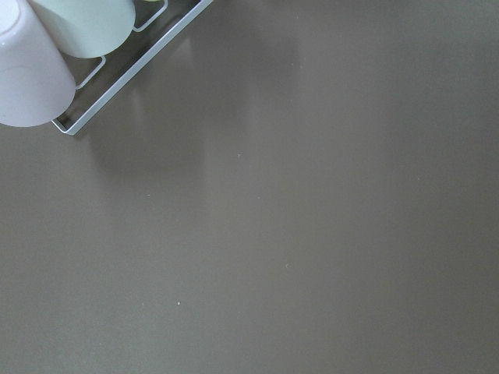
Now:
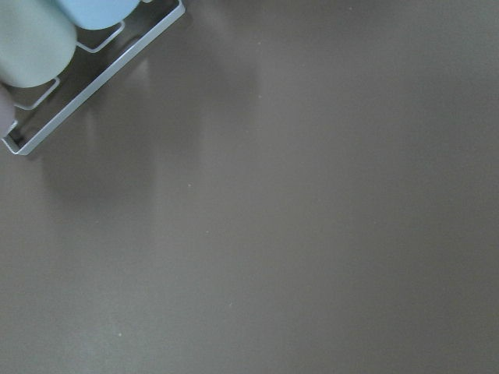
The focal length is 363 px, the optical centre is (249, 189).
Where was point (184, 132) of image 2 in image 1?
[230, 103]
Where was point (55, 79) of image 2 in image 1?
[102, 58]
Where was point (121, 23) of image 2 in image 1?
[164, 1]
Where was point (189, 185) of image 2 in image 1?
[238, 153]
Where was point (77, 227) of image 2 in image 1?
[128, 202]
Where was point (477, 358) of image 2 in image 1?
out of view
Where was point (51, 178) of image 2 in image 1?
[98, 156]
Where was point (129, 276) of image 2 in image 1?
[184, 246]
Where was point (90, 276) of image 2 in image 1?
[144, 249]
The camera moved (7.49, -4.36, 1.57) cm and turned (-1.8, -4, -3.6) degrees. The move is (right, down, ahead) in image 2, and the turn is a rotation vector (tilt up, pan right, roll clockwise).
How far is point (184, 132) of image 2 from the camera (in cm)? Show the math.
Same point in image 1: (230, 103)
Lens distortion: small
Corrected for the turn = (230, 103) rotated by (1.8, 4, 3.6) degrees = (261, 91)
Parallax in x = 261 − 184 = 77 px
Pixels from centre = 261 − 249 = 12 px
Depth = (focal length × move right − pixels from centre × move ahead) ÷ parallax = (363 × 7.49 − 12 × 1.57) ÷ 77 = (2718.87 − 18.84) ÷ 77 = 2700.03 ÷ 77 = 35.1 cm
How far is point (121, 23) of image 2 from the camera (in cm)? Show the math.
Same point in image 1: (164, 1)
Lens distortion: small
Corrected for the turn = (164, 1) rotated by (1.8, 4, 3.6) degrees = (201, -15)
Parallax in x = 201 − 121 = 80 px
Pixels from centre = 201 − 249 = -48 px
Depth = (focal length × move right − pixels from centre × move ahead) ÷ parallax = (363 × 7.49 − (-48) × 1.57) ÷ 80 = (2718.87 − (-75.36)) ÷ 80 = 2794.23 ÷ 80 = 34.9 cm
